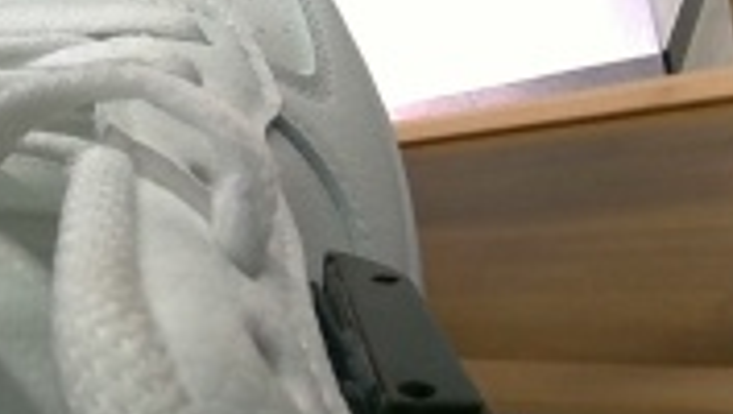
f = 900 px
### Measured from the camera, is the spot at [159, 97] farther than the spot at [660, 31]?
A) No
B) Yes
A) No

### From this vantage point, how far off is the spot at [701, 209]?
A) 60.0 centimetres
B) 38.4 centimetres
B) 38.4 centimetres

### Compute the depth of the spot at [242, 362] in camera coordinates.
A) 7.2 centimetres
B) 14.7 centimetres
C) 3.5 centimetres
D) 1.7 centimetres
A) 7.2 centimetres

